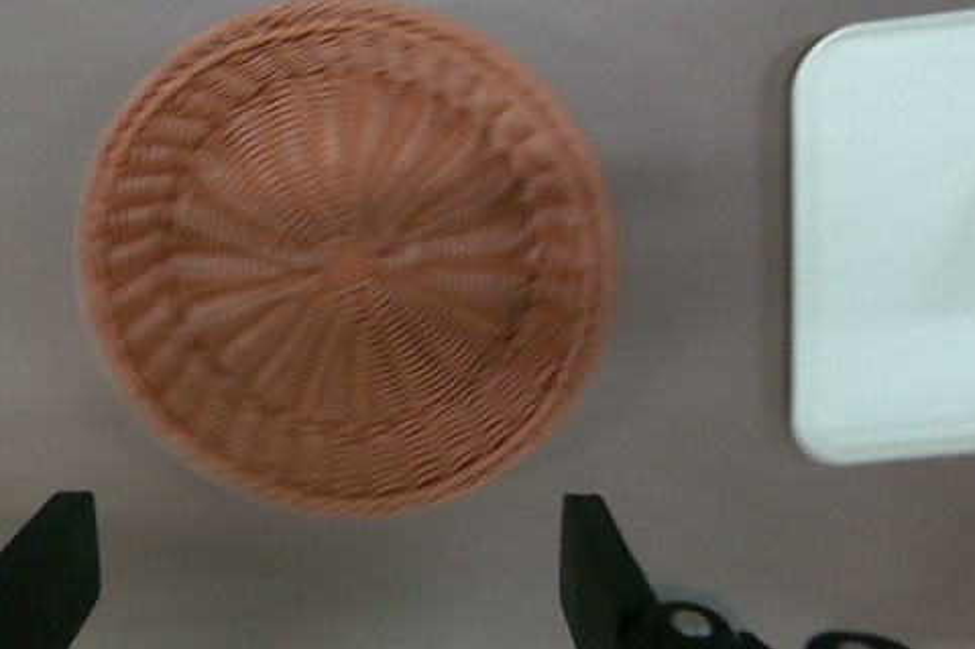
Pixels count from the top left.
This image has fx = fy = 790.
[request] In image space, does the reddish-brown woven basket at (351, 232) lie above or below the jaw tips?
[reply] The reddish-brown woven basket at (351, 232) appears above the jaw tips in the photo.
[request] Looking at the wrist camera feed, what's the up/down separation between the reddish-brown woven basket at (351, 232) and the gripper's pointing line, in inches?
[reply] Just 0.5 inches up.
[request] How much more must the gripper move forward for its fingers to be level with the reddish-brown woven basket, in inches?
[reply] I'd say 12.2 inches.
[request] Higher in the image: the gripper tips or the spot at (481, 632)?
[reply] The gripper tips are higher in the image.
